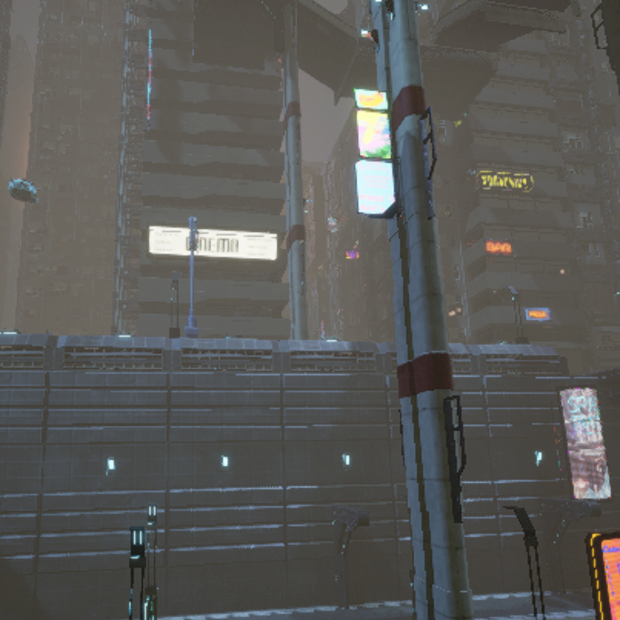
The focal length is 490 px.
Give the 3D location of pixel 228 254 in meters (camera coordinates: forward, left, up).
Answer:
(40.14, 6.80, 4.26)

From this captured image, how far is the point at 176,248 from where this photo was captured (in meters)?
39.0

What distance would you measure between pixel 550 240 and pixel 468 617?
133 ft

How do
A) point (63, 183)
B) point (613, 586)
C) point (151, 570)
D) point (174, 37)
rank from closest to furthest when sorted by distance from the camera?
point (151, 570) → point (613, 586) → point (174, 37) → point (63, 183)

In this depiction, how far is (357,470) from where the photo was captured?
26.2 metres

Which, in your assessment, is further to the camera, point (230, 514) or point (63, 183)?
point (63, 183)

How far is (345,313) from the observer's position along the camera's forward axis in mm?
59344

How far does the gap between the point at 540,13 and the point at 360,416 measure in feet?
97.0

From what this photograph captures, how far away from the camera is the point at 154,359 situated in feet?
84.2

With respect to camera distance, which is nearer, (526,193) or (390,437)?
(390,437)

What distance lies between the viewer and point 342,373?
91.6ft

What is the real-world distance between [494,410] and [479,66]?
2879 cm

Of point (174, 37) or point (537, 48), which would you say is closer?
point (174, 37)

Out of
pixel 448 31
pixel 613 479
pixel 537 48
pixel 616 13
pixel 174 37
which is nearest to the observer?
pixel 616 13

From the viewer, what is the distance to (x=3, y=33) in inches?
2066

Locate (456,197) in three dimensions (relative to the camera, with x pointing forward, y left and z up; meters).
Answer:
(49.18, -13.26, 10.06)

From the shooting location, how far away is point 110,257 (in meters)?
64.4

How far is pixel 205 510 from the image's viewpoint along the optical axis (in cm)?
2332

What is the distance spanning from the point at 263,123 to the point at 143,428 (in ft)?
101

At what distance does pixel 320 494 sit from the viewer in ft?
82.3

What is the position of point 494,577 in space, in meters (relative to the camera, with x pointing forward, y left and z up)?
(26.37, -9.94, -14.68)

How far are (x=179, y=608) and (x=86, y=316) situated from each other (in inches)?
1855

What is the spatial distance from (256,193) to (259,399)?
882 inches
